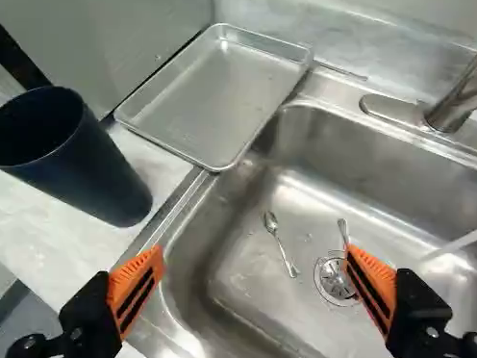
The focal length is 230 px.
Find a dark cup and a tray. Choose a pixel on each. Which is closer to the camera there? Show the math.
Dark cup: at (43, 137), depth ≈ 23.2 cm
Tray: at (203, 108), depth ≈ 41.6 cm
Compare the depths: 23.2 < 41.6
Closer to the camera: dark cup
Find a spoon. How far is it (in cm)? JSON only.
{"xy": [269, 218], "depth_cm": 53.3}
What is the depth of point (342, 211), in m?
0.549
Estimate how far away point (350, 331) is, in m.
0.450
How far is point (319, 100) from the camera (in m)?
0.427
